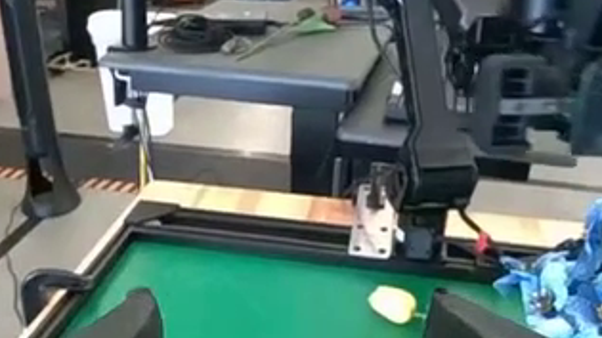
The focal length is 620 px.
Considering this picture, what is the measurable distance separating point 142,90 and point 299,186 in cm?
32.6

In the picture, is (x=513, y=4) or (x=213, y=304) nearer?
(x=513, y=4)

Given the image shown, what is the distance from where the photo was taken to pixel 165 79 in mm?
1059

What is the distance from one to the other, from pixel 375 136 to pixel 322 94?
0.359ft

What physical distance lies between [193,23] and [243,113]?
2.45 metres

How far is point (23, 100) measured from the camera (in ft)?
7.89

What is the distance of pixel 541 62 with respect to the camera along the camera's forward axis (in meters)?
0.41

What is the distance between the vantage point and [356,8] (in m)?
1.42

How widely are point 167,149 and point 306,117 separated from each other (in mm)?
2204

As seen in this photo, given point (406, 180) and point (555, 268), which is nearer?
point (555, 268)

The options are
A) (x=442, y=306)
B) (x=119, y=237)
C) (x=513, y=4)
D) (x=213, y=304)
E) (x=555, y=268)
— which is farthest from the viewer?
(x=119, y=237)

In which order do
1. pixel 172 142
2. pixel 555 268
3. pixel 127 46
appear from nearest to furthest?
pixel 555 268
pixel 127 46
pixel 172 142

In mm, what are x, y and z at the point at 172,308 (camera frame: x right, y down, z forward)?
(-143, 155, 669)

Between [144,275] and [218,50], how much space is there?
0.52 m

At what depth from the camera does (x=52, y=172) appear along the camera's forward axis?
2579 millimetres

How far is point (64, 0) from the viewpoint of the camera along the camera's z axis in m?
4.53

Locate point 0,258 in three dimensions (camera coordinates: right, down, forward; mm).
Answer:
(-1129, 335, 2208)

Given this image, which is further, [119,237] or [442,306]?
[119,237]

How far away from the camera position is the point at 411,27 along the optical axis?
70.5 cm

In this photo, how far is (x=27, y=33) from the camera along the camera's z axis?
2.31m

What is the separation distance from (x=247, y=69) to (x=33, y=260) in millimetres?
1569

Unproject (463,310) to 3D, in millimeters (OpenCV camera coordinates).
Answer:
(25, 22, 97)

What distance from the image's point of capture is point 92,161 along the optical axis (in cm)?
304.2
